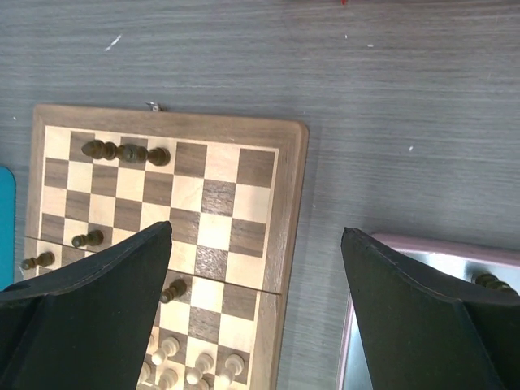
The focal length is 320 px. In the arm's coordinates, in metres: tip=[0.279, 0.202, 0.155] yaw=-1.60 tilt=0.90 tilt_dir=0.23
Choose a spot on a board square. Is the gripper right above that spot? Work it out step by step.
Board square: pixel (255, 162)
Spot straight below the gripper: (306, 212)
Error right in the picture: about -0.038 m
Error up in the picture: about 0.043 m
Picture right, in the arm's axes = (cos(yaw), sin(yaw)) = (cos(-1.60), sin(-1.60)) = (-0.029, -1.000)
Picture up, in the arm's axes = (-sin(yaw), cos(yaw)) = (1.000, -0.029)
Move = error right * picture right + error up * picture up = -0.038 * (-0.029, -1.000) + 0.043 * (1.000, -0.029) = (0.044, 0.037) m
Goal = tip + move = (0.279, 0.202) + (0.044, 0.037) = (0.323, 0.239) m
Length of the move = sqrt(0.044^2 + 0.037^2) = 0.057 m
Lined up (within 0.02 m)? 0.057 >= 0.02, so no
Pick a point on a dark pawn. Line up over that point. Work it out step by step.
Dark pawn: pixel (94, 237)
Spot straight below the gripper: (306, 212)
Error right in the picture: about -0.197 m
Error up in the picture: about -0.028 m
Picture right, in the arm's axes = (cos(yaw), sin(yaw)) = (cos(-1.60), sin(-1.60)) = (-0.029, -1.000)
Picture up, in the arm's axes = (-sin(yaw), cos(yaw)) = (1.000, -0.029)
Move = error right * picture right + error up * picture up = -0.197 * (-0.029, -1.000) + (-0.028) * (1.000, -0.029) = (-0.022, 0.198) m
Goal = tip + move = (0.279, 0.202) + (-0.022, 0.198) = (0.257, 0.400) m
Length of the move = sqrt((-0.022)^2 + 0.198^2) = 0.199 m
Lined up before moving (within 0.02 m)? 0.199 >= 0.02, so no
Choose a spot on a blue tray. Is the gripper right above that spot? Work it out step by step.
Blue tray: pixel (8, 187)
Spot straight below the gripper: (306, 212)
Error right in the picture: about -0.347 m
Error up in the picture: about 0.021 m
Picture right, in the arm's axes = (cos(yaw), sin(yaw)) = (cos(-1.60), sin(-1.60)) = (-0.029, -1.000)
Picture up, in the arm's axes = (-sin(yaw), cos(yaw)) = (1.000, -0.029)
Move = error right * picture right + error up * picture up = -0.347 * (-0.029, -1.000) + 0.021 * (1.000, -0.029) = (0.031, 0.346) m
Goal = tip + move = (0.279, 0.202) + (0.031, 0.346) = (0.310, 0.548) m
Length of the move = sqrt(0.031^2 + 0.346^2) = 0.347 m
Lined up (within 0.02 m)? 0.347 >= 0.02, so no
